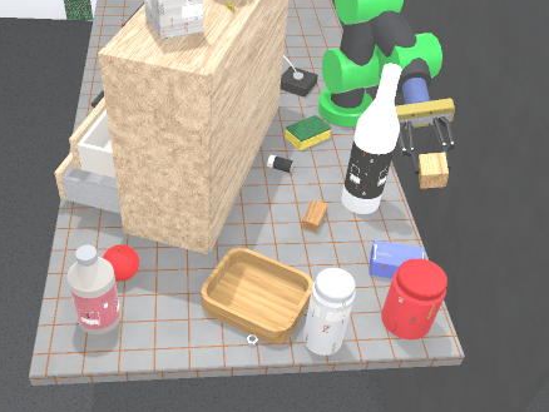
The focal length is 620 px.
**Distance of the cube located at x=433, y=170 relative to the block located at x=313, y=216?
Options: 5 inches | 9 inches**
9 inches

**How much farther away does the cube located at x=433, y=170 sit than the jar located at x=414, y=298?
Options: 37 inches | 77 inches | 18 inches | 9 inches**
9 inches

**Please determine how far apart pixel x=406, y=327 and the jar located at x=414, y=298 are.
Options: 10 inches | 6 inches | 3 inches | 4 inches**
3 inches

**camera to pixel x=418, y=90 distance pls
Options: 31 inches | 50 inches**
50 inches

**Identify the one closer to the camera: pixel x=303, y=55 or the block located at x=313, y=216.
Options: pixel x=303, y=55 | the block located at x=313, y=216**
the block located at x=313, y=216

